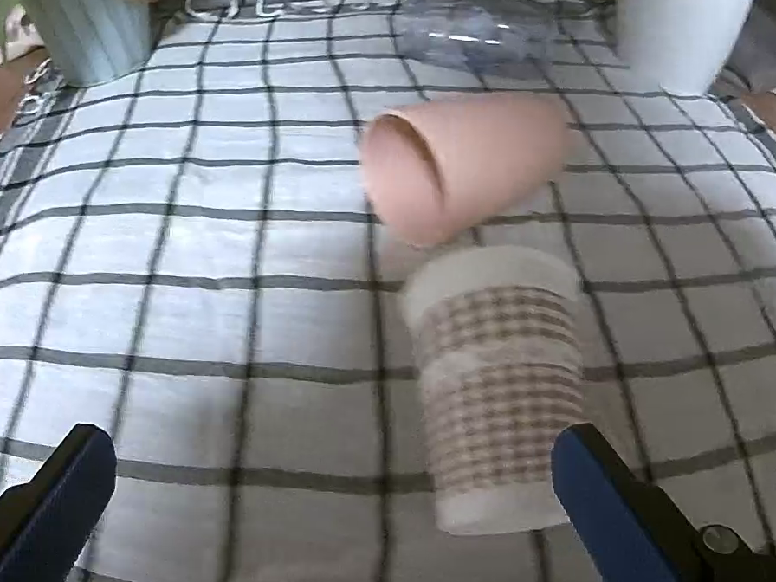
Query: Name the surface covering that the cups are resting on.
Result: A checked cloth
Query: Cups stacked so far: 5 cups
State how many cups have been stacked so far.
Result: 5 cups
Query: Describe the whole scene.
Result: A pink cup lies on its side on a white cloth with dark grey checked lines, near a cup with a brown-and-white gingham pattern. Behind them are a clear plastic object and the lower parts of a pale blue-green container and a white one. Two dark blue and black gripper fingers reach in from the bottom corners.
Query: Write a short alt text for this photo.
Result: Robot gripper fingers near a gingham-patterned cup and a tipped-over pink cup on a checked cloth.
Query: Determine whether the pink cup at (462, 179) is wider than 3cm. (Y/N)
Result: Y
